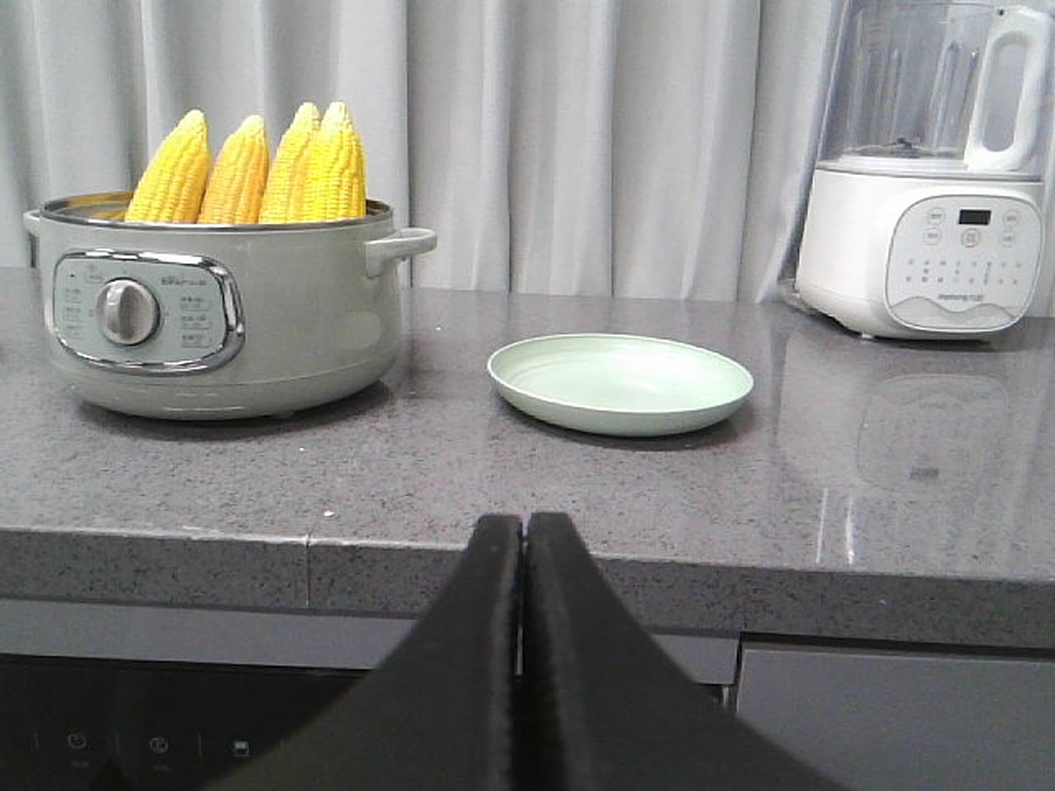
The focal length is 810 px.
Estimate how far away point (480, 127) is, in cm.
97.6
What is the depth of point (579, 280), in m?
1.023
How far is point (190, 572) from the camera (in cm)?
42.0
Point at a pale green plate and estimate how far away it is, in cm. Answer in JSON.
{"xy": [620, 386], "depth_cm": 64.8}
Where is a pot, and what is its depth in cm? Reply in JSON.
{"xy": [185, 322], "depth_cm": 49.6}
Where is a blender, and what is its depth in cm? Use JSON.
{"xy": [925, 226], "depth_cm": 77.8}
